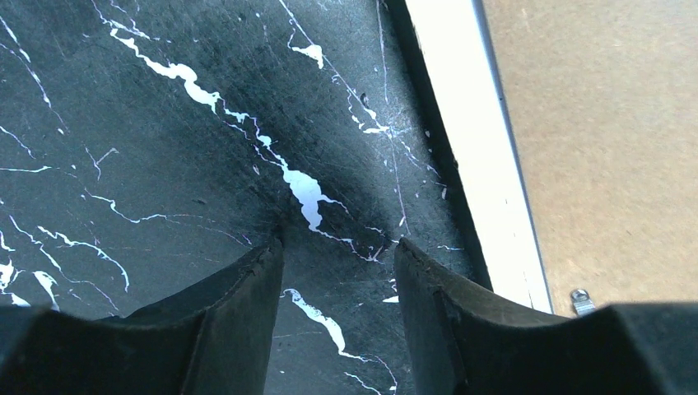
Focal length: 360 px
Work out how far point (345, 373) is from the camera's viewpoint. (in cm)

Maybe 18.7cm.

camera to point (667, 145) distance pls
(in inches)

6.0in from the camera.

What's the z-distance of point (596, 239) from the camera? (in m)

That's 0.167m.

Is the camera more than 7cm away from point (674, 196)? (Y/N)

Y.

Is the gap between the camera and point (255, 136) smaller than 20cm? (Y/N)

Y.

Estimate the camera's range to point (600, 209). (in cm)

Roughly 16.0cm from the viewpoint.

